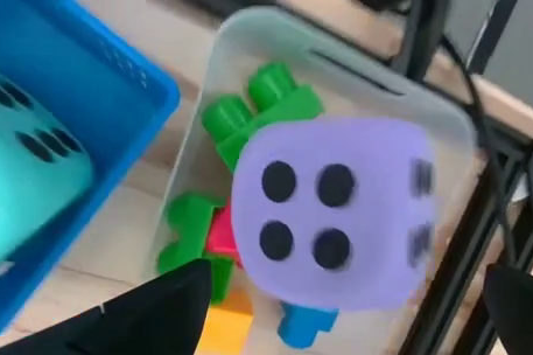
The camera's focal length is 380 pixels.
Distance from the jaw tips to the purple dice at (331, 227) along the approach axis? A rough figure will do.

44 mm

Estimate the left/right move needed to align the gripper with the purple dice at (331, 227). A rough figure will do.

4 mm left

